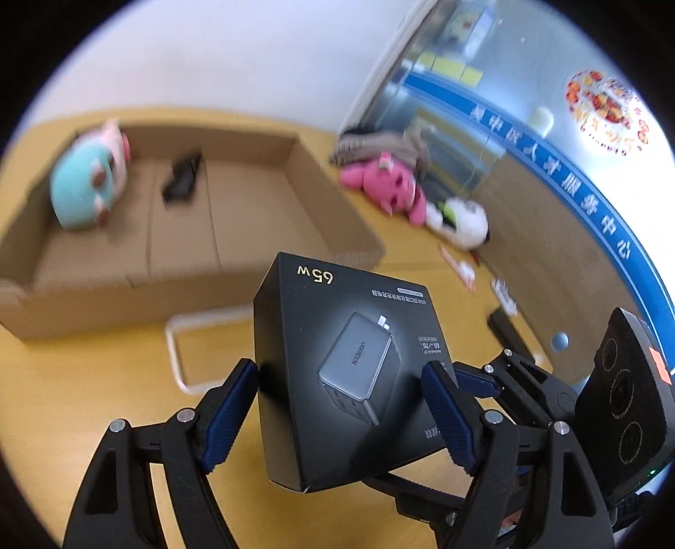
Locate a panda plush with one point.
(x=460, y=220)

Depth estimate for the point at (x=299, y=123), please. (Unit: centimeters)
Roughly 87.6 cm from the viewpoint.

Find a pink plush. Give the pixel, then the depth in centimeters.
(x=387, y=190), 54.2 cm

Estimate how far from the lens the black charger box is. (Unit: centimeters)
The depth is 10.2 cm.

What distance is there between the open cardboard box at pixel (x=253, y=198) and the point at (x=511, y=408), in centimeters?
It's about 42.7 cm.

